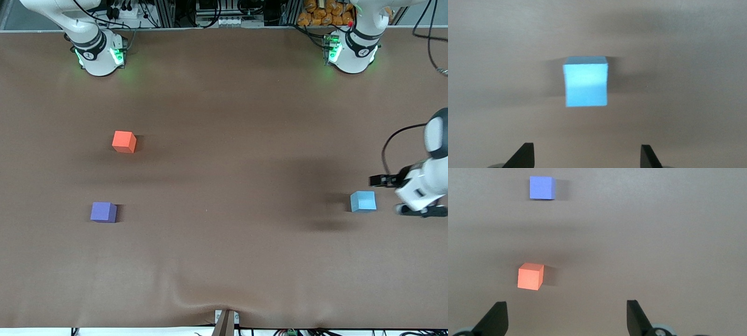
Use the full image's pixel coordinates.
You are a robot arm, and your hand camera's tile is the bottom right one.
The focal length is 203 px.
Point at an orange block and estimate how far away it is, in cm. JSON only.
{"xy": [531, 276], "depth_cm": 59.3}
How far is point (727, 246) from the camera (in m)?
0.60
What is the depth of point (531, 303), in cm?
67.4
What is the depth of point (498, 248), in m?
0.65
